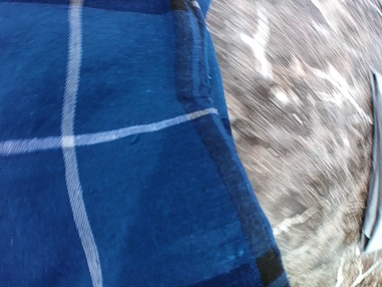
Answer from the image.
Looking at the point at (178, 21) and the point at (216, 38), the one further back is the point at (216, 38).
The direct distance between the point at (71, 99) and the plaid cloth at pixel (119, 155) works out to 4 centimetres.
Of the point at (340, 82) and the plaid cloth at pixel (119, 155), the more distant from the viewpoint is the point at (340, 82).
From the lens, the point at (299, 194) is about 14 centimetres away.
